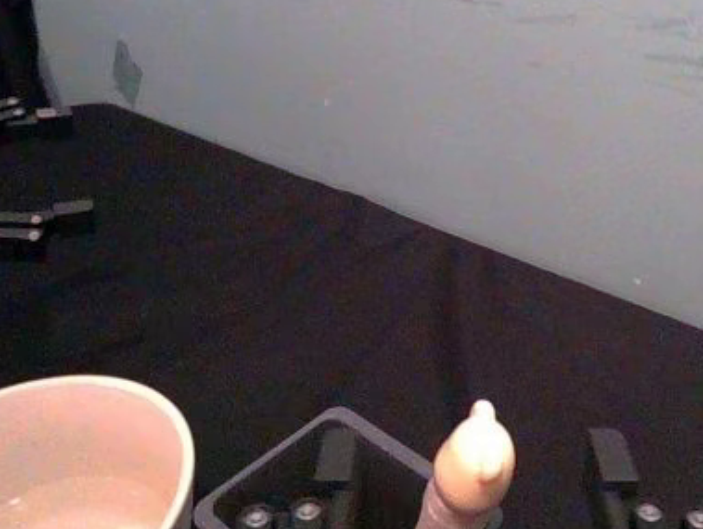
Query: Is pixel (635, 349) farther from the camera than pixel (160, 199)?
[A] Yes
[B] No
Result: B
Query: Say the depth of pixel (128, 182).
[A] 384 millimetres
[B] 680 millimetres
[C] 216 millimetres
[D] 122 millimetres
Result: B
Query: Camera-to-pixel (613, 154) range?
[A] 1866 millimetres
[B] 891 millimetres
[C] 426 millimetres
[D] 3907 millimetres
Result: C
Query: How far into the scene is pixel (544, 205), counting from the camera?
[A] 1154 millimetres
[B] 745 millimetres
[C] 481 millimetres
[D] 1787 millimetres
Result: C
